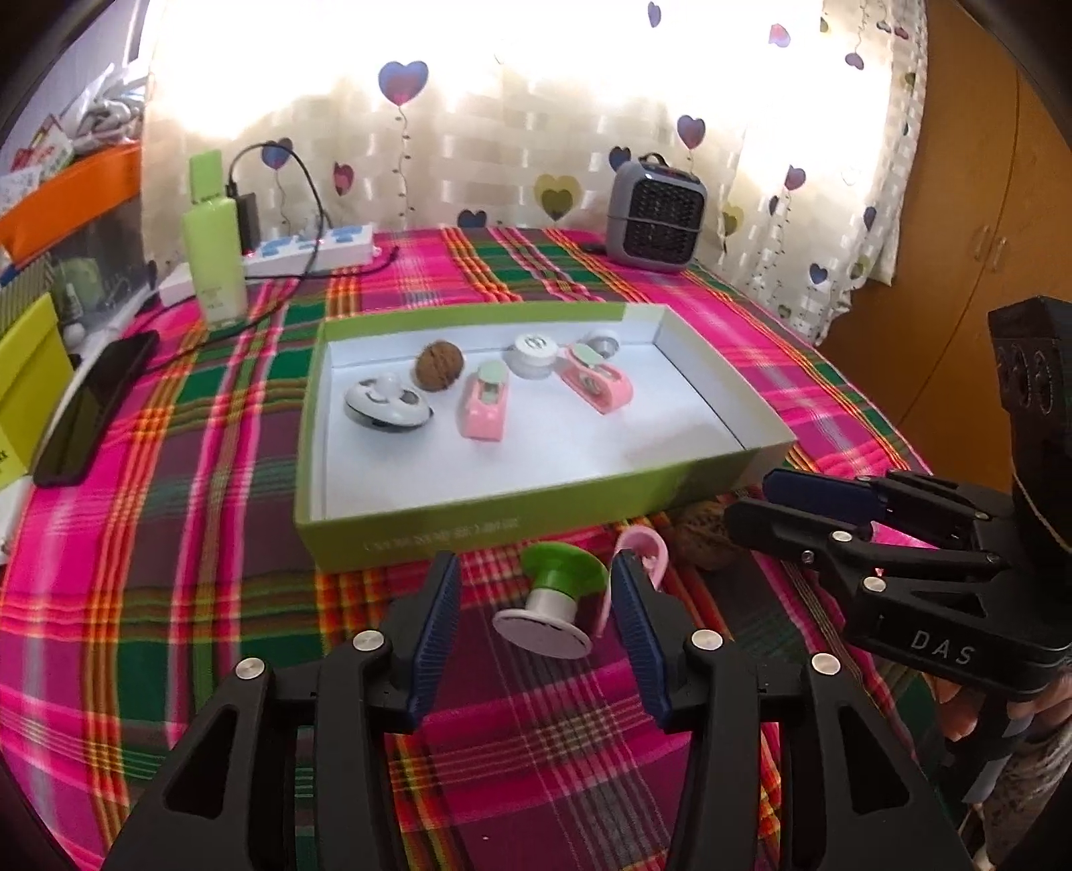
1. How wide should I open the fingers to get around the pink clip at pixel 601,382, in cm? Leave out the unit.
2.5
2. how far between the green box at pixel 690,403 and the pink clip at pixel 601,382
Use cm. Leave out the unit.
7.4
